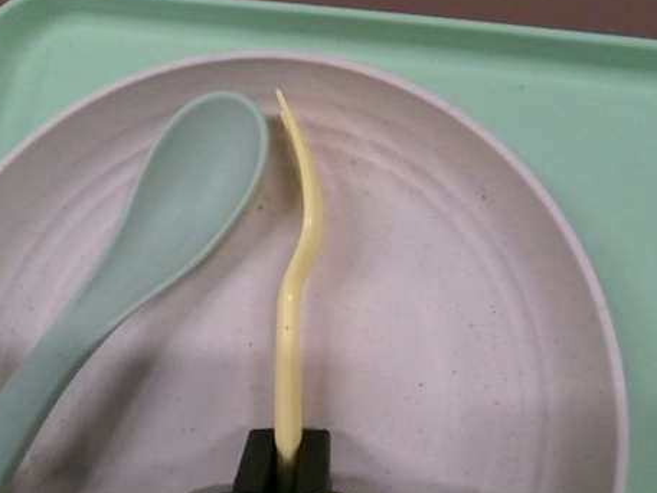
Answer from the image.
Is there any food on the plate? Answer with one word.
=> No
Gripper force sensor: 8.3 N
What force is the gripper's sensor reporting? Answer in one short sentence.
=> The gripper's force sensor reads 8.3 N.
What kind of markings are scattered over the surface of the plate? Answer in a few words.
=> Small dark specks
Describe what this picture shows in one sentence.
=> A black gripper holds a yellow fork above a pale speckled plate, with a muted green spoon to the left and a green tray underneath.
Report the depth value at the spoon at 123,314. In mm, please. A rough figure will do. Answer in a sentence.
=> The scene depth at the spoon at 123,314 is 159 millimetres.
